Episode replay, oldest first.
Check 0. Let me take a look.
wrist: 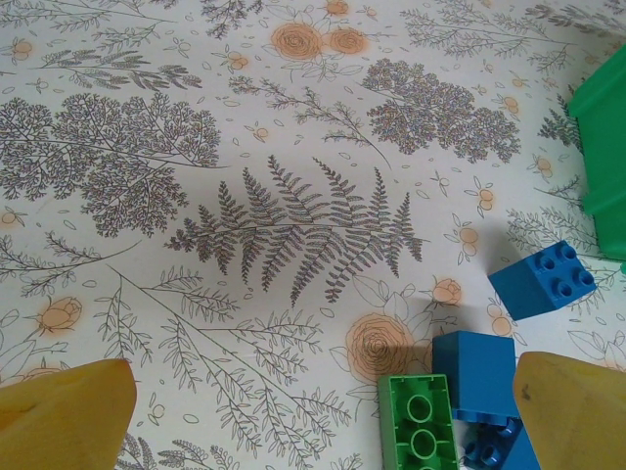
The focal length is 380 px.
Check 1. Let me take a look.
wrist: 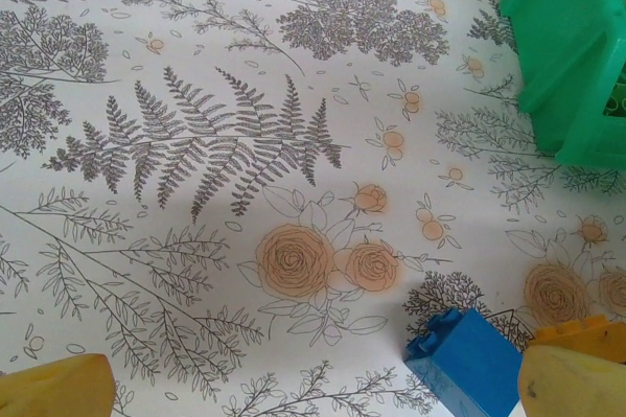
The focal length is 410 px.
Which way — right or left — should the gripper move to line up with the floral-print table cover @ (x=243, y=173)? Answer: left
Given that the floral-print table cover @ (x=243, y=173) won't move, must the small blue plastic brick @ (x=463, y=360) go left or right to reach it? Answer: left
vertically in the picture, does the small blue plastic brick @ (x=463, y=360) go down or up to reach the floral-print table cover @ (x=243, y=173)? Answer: up
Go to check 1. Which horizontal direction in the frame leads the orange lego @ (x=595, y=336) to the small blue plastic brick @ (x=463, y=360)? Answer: left
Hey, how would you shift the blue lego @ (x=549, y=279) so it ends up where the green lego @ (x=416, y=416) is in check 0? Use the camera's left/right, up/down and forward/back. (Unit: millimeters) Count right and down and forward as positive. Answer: [-78, +68, -15]
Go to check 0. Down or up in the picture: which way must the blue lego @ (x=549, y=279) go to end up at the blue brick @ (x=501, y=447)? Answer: down
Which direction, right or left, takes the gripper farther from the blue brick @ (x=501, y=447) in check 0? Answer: left
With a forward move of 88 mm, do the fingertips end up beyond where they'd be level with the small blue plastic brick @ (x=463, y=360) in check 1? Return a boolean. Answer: True
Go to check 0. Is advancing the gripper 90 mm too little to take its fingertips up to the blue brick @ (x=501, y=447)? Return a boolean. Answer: False
